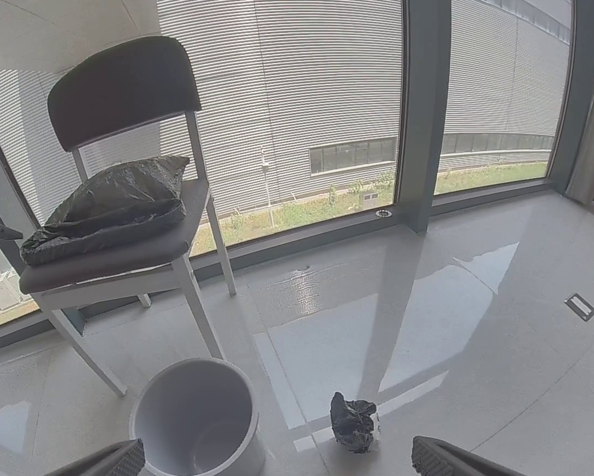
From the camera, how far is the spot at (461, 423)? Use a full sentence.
The spot at (461, 423) lies at roughly 0.53 metres from the camera.
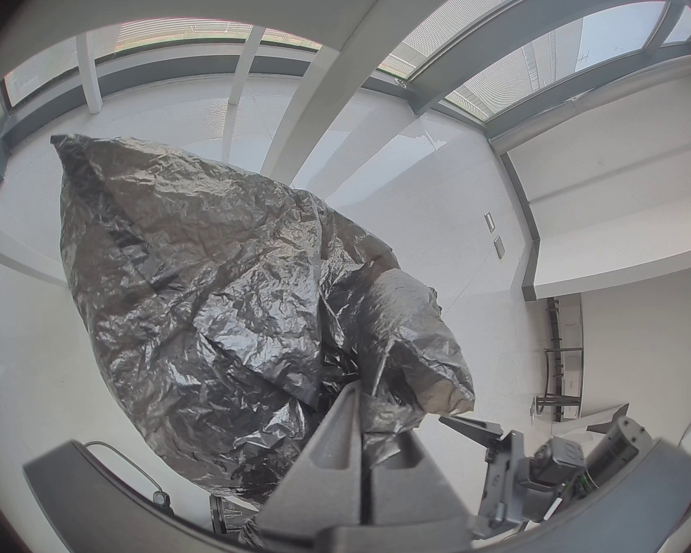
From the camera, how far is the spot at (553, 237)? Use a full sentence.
The spot at (553, 237) lies at roughly 1.62 metres from the camera.
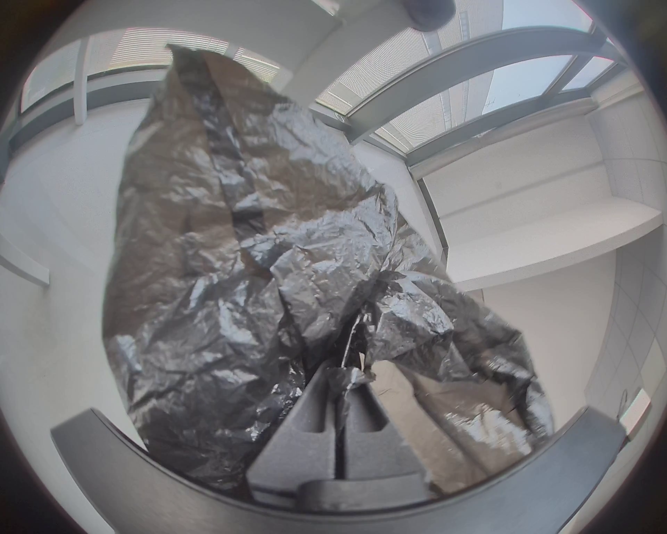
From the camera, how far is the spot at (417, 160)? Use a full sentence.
The spot at (417, 160) lies at roughly 1.81 metres from the camera.
